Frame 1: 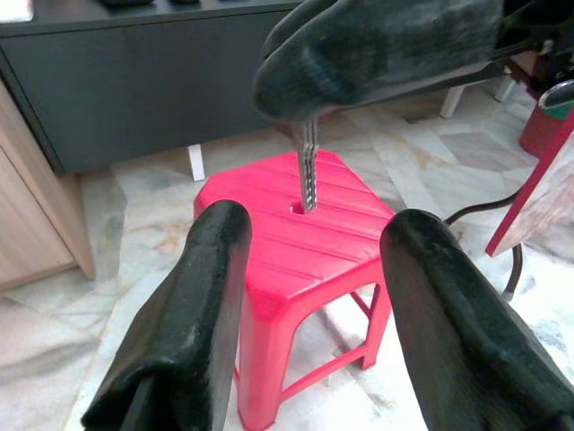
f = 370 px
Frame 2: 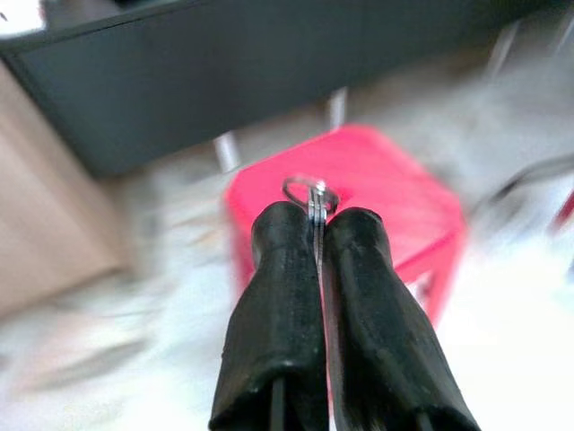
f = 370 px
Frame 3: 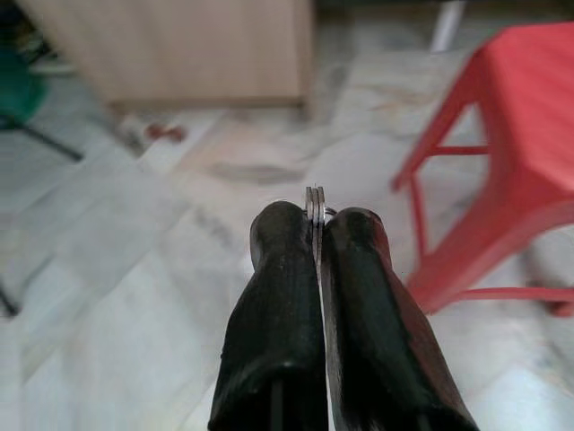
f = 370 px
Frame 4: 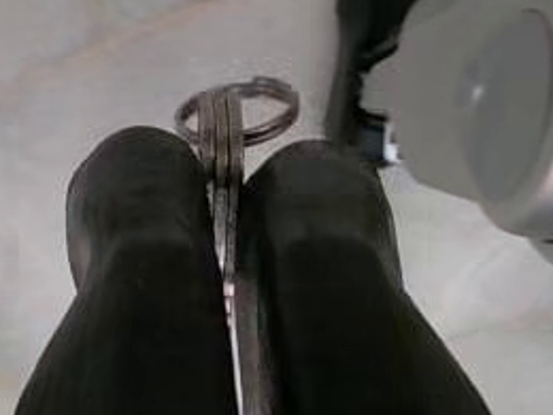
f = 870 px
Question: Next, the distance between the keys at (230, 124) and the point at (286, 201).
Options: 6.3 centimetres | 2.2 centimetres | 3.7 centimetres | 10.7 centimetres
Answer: 2.2 centimetres

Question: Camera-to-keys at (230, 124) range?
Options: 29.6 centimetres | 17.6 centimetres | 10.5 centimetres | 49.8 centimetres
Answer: 10.5 centimetres

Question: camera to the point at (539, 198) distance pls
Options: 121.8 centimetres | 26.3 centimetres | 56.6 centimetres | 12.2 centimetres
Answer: 26.3 centimetres

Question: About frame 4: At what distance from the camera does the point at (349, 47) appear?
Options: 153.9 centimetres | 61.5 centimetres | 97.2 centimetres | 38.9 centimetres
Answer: 61.5 centimetres

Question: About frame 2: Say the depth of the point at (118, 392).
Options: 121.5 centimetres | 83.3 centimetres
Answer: 83.3 centimetres

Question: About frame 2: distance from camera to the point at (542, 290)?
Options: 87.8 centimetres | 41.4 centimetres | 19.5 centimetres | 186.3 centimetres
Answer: 87.8 centimetres

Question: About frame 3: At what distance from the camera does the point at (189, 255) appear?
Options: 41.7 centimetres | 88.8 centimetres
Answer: 88.8 centimetres

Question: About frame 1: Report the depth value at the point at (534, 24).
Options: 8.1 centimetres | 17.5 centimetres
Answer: 8.1 centimetres

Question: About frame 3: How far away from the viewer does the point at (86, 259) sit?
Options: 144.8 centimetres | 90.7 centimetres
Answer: 90.7 centimetres

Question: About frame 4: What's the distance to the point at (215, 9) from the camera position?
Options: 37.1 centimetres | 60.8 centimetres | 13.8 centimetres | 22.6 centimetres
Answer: 60.8 centimetres

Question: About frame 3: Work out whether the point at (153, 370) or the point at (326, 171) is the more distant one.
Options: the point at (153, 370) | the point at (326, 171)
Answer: the point at (326, 171)

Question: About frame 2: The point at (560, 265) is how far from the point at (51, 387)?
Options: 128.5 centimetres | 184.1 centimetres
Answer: 128.5 centimetres

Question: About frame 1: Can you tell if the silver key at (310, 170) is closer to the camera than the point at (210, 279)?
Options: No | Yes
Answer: No

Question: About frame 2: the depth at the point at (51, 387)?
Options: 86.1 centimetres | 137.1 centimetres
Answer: 86.1 centimetres

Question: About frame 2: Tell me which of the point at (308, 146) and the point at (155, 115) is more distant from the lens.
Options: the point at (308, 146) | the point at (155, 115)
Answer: the point at (155, 115)

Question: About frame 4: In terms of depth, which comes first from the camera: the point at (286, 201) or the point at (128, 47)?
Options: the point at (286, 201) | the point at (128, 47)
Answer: the point at (286, 201)

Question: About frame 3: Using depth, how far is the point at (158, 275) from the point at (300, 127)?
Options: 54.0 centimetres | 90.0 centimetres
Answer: 54.0 centimetres

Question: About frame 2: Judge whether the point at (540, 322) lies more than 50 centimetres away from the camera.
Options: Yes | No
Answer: Yes

